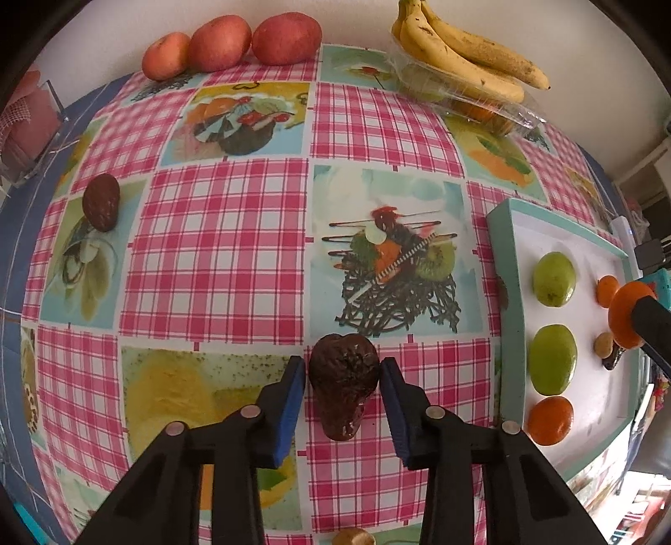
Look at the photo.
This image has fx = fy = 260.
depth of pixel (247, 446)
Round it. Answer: approximately 6 cm
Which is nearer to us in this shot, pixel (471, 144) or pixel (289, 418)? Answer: pixel (289, 418)
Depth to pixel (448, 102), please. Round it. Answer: approximately 19 cm
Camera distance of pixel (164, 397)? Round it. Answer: approximately 11 cm
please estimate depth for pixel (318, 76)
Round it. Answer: approximately 19 cm
